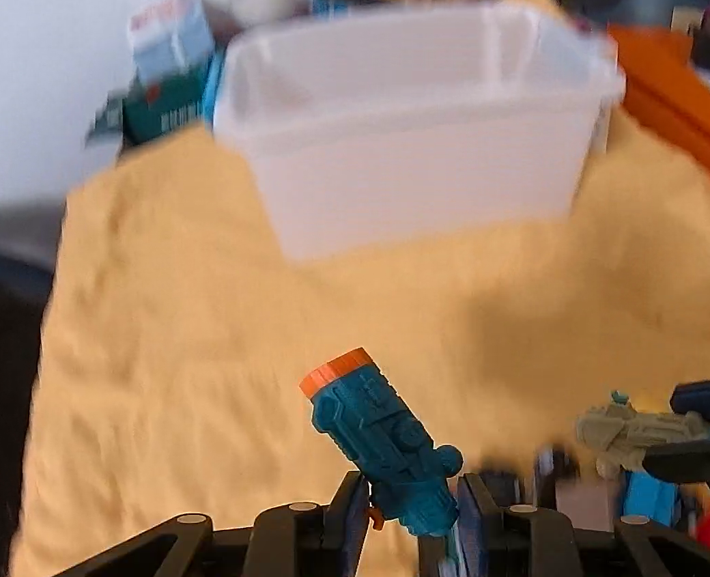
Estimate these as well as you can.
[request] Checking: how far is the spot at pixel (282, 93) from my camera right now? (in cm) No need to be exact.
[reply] Roughly 44 centimetres from the viewpoint.
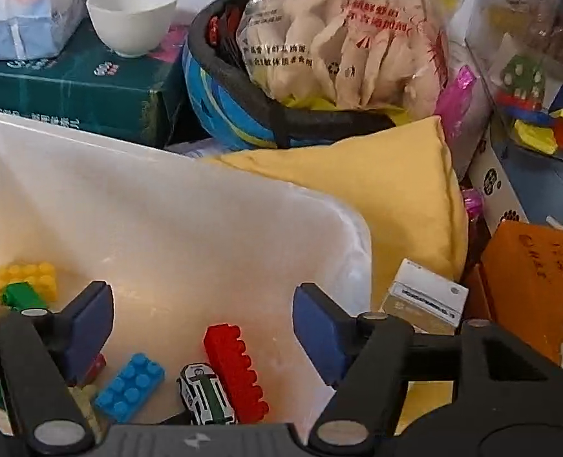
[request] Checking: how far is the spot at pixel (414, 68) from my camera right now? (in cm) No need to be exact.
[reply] Roughly 42 centimetres from the viewpoint.
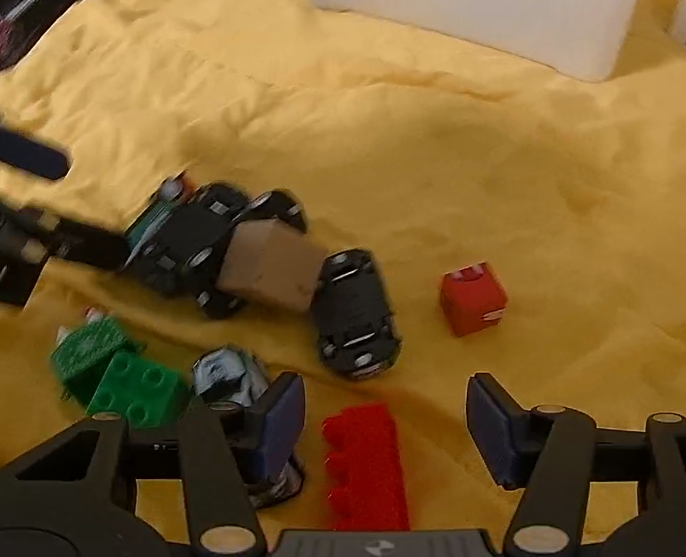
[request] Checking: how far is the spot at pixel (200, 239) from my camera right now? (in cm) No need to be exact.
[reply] Roughly 24 centimetres from the viewpoint.
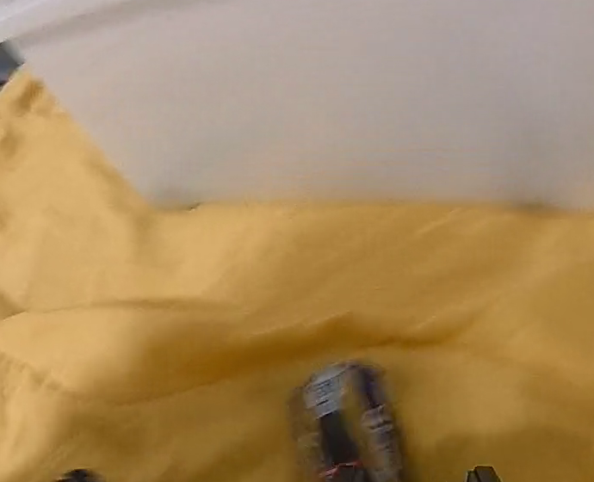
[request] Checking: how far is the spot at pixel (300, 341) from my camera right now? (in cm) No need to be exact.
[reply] Roughly 22 centimetres from the viewpoint.
